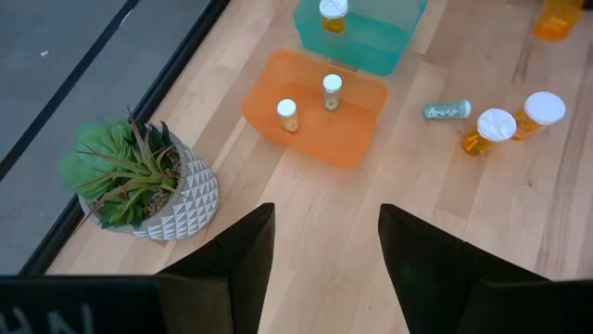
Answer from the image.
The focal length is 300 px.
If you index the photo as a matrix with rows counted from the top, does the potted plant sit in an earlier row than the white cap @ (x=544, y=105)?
no
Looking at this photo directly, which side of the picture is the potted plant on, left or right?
left
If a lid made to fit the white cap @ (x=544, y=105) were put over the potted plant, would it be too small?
yes
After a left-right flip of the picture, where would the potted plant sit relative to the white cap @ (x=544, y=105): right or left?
right
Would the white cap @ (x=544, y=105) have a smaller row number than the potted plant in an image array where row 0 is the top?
yes
